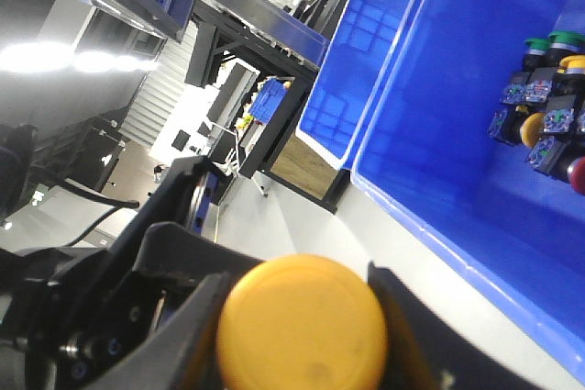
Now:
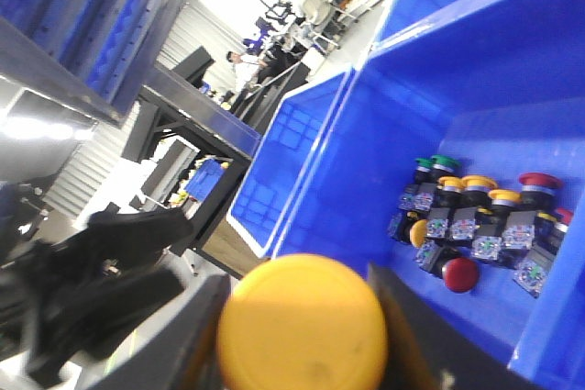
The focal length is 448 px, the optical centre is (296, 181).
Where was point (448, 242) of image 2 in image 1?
[575, 137]
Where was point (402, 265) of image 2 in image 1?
[507, 170]
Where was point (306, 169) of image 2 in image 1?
[388, 65]
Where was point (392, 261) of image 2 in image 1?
[495, 166]
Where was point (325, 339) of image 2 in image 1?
moved
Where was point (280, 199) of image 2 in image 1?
[351, 110]
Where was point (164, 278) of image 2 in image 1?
moved
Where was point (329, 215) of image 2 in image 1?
[418, 116]
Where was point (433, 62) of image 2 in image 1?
out of view
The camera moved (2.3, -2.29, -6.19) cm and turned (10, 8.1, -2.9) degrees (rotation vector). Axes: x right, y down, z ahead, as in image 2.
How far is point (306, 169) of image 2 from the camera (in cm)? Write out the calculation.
In image 1: (388, 65)
Lens distortion: small
With the camera's turn undone = (388, 65) rotated by (-10, -8.1, 2.9) degrees = (325, 150)
Disparity in x = 325 - 306 = 19 px
Pixels from centre = 325 - 296 = 29 px
Depth = (focal length × move right - pixels from centre × move ahead) / disparity = (448 × 2.3 - 29 × (-6.19)) / 19 = (1030.4 - (-179.51)) / 19 = 1209.91 / 19 = 63.7 cm
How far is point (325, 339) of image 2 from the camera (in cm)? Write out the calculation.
In image 1: it moved, so can't triangulate
Depth ≈ 9.5 cm
